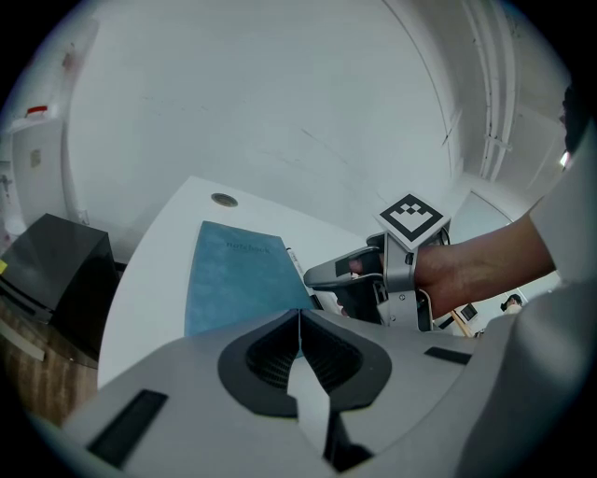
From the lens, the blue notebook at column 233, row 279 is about 15.3 centimeters away.
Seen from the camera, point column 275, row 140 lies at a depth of 52.4 centimeters.
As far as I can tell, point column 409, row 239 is 11.4 centimeters from the camera.
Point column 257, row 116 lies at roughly 43.9 centimeters from the camera.
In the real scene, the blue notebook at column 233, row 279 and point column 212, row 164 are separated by 55.3 centimeters, point to point.
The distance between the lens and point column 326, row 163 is 67.1 centimeters.
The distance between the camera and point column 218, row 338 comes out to 5.7 centimeters.
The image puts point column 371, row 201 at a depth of 97.2 centimeters.
